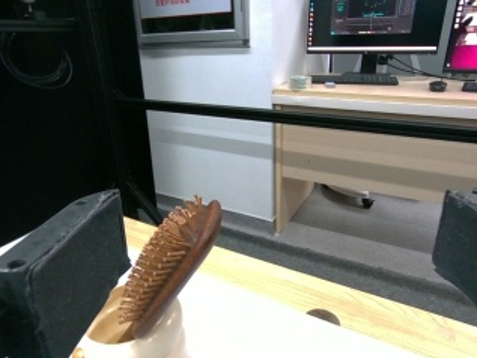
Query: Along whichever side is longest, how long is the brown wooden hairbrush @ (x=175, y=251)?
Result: around 12.4 cm
